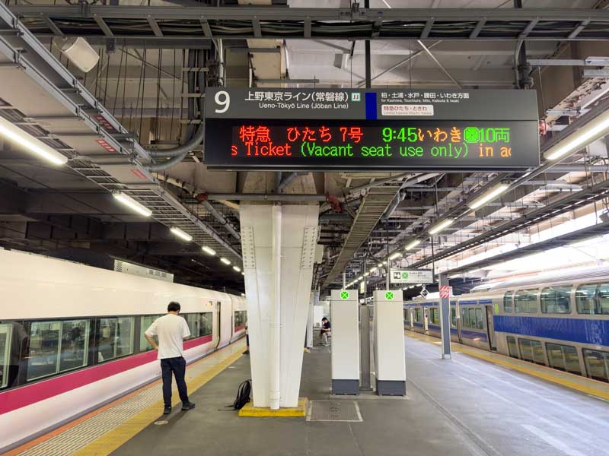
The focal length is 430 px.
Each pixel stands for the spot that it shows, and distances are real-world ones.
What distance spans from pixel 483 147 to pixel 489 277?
31.4 meters

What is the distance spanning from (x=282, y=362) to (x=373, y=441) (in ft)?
7.23

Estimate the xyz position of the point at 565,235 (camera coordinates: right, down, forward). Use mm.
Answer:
(6867, 210, 11266)

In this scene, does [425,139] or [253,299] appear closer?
[425,139]

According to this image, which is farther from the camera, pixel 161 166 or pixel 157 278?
pixel 157 278

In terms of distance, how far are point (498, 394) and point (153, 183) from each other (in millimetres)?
7634

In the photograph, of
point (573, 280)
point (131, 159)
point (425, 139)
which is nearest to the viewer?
point (425, 139)

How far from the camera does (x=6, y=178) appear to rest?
9.27m

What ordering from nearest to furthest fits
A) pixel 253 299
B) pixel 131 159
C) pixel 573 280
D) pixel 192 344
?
pixel 131 159, pixel 253 299, pixel 573 280, pixel 192 344

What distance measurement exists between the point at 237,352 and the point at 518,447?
11.5 metres

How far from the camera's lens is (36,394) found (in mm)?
5562

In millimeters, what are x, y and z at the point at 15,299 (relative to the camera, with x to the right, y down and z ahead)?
(-3514, 875, 5219)

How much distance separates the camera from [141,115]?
6.48 meters

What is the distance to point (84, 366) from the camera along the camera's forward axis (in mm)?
7004

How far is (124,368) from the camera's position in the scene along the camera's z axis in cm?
851

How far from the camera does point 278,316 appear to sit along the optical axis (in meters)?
7.24

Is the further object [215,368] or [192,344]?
[192,344]

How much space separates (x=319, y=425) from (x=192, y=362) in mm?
8214

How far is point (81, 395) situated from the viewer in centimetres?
675

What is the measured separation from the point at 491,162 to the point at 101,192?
9090 mm

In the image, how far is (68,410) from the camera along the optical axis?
633 cm

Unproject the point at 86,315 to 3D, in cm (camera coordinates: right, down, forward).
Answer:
(-357, 143, 703)

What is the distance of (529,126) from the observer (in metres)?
3.82
